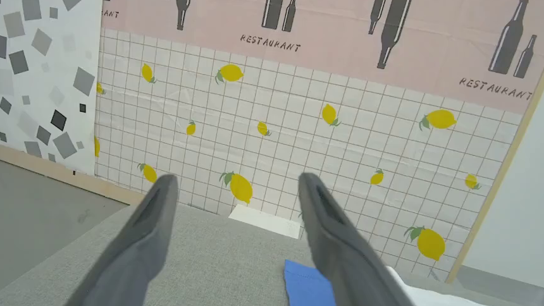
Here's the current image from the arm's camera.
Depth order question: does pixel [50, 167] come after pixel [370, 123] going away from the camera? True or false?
true

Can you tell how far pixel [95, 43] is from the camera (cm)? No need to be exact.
Roughly 99 cm.

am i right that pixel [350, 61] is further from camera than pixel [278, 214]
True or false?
false

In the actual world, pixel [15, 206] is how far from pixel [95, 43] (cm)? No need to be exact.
They're about 64 cm apart.

